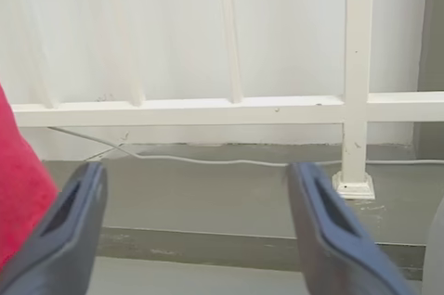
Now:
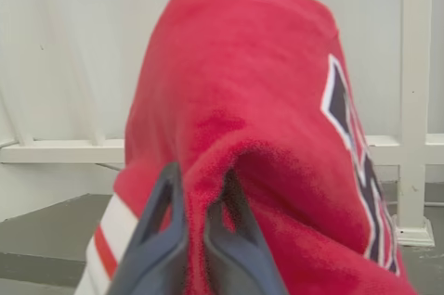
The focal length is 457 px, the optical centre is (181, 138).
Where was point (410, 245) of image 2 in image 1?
[352, 199]
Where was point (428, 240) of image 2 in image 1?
[369, 194]
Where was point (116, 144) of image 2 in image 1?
[71, 107]
